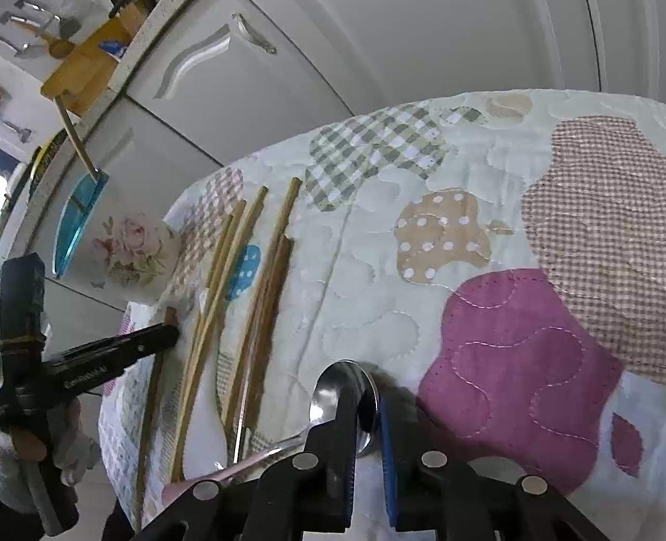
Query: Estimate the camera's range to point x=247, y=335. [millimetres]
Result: 183 mm
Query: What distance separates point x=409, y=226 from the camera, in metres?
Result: 0.151 m
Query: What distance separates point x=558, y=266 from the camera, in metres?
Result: 0.100 m
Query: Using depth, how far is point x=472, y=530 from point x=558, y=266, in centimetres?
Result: 9.8 cm
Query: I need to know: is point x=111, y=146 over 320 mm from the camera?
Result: yep
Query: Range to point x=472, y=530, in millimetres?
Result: 45 mm
